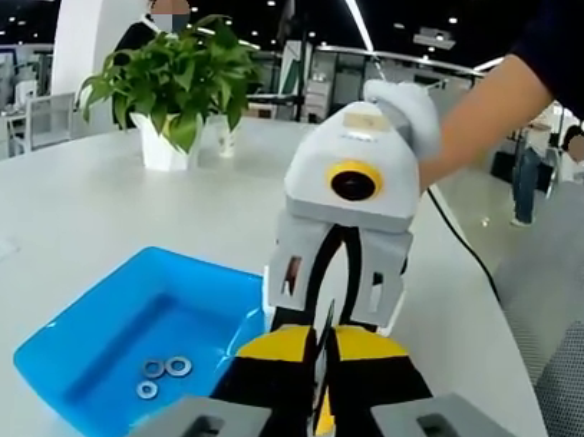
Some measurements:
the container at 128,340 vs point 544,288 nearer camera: The container at 128,340
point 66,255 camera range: 1 ft
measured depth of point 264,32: 16 ft
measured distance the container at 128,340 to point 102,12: 11 ft
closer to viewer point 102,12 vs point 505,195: Point 102,12
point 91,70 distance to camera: 7 ft
